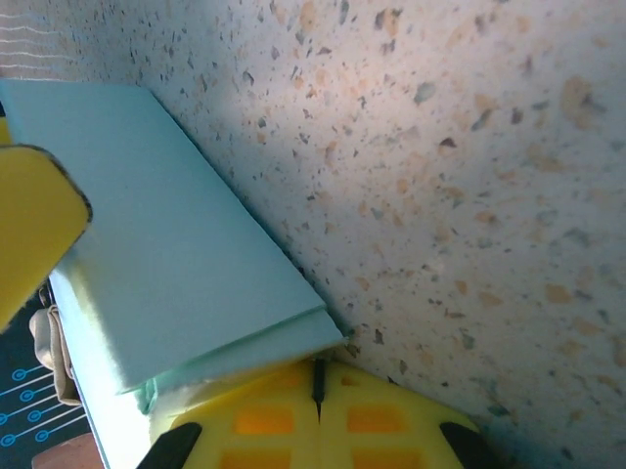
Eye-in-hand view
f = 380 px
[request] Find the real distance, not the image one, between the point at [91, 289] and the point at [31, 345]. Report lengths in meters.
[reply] ~0.679 m
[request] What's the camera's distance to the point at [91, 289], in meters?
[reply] ~0.069 m
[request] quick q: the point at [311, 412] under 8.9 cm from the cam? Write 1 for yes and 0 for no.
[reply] 1
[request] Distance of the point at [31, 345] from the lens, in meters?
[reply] ~0.593 m
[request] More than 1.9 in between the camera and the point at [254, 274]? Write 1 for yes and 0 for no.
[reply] 1
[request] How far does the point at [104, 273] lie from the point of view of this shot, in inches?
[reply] ~2.9 in
